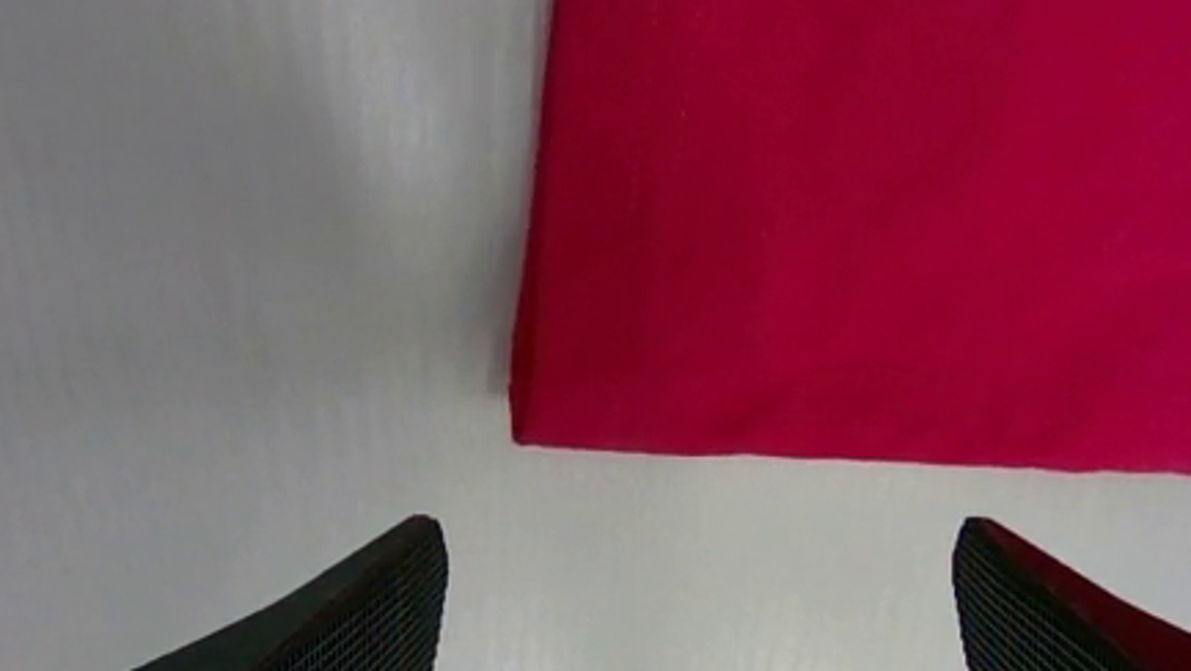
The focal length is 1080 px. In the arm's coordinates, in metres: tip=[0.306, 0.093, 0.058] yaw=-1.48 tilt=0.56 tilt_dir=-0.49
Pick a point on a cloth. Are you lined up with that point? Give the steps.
Cloth: pixel (1027, 108)
Spot straight below the gripper: (612, 421)
Offset right in the image: about 0.077 m
Offset up in the image: about 0.049 m
Image right, in the arm's axes = (cos(yaw), sin(yaw)) = (cos(-1.48), sin(-1.48)) = (0.091, -0.996)
Image up, in the arm's axes = (-sin(yaw), cos(yaw)) = (0.996, 0.091)
Move = offset right * image right + offset up * image up = 0.077 * (0.091, -0.996) + 0.049 * (0.996, 0.091) = (0.056, -0.072) m
Target = tip + move = (0.306, 0.093) + (0.056, -0.072) = (0.362, 0.021) m
Distance to move = sqrt(0.056^2 + (-0.072)^2) = 0.091 m
Lined up (within 0.02 m)? 0.091 >= 0.02, so no
